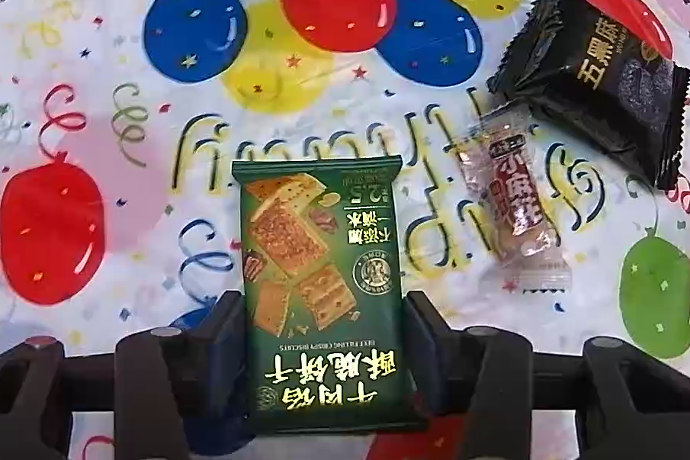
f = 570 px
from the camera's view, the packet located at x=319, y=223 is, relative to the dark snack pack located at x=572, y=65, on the left.
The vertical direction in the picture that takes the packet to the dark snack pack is up.
